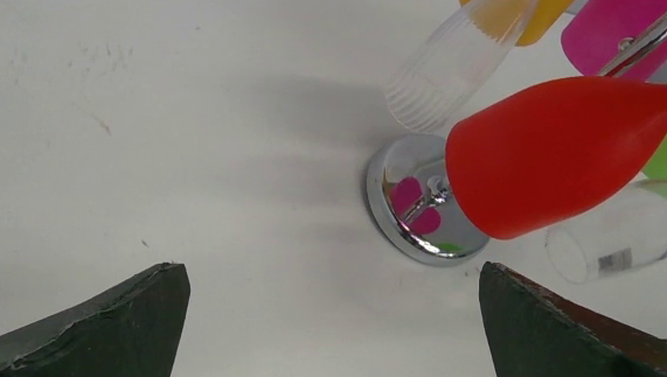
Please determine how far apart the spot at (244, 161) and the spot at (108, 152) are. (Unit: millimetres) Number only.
120
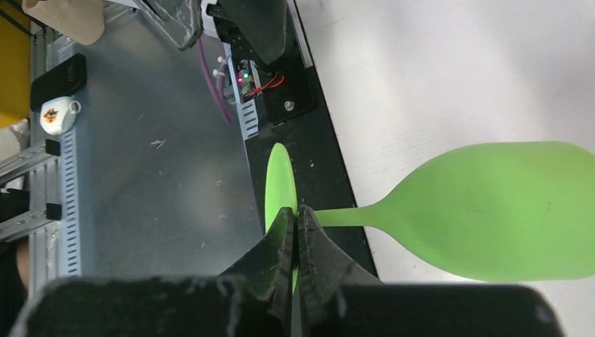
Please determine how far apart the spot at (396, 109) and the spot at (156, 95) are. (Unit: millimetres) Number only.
399
